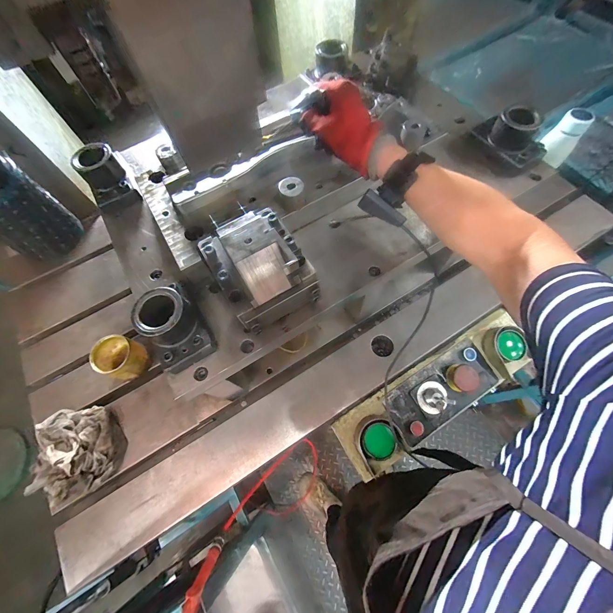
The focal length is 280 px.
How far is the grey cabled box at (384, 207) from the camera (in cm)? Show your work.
Edges: (360, 199), (406, 219)
Real size ≈ 7.3 cm
Size in the image = √((406 − 360)² + (219 − 199)²) = 50 px
Distance = focal length × real size ÷ size in the image = 280 × 7.3 ÷ 50 = 40.9 cm
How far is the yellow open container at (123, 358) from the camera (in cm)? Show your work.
Edges: (89, 358), (149, 359)
Real size ≈ 13.2 cm
Size in the image = √((149 − 89)² + (359 − 358)²) = 60 px
Distance = focal length × real size ÷ size in the image = 280 × 13.2 ÷ 60 = 61.6 cm
